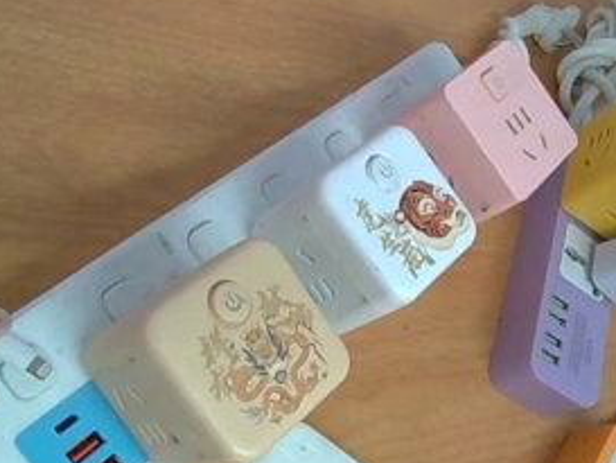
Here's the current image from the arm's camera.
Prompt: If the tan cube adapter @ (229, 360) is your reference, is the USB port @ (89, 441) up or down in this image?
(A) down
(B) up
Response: (A)

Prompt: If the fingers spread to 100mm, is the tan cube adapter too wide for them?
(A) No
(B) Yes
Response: (A)

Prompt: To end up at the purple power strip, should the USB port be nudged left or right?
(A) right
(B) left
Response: (A)

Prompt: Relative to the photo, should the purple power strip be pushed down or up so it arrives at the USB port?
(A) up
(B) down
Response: (B)

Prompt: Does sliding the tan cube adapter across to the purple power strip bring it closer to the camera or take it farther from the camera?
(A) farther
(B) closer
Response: (A)

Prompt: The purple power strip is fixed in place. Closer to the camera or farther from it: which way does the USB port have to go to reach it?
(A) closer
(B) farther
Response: (B)

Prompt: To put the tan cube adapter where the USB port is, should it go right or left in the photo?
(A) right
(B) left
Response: (B)

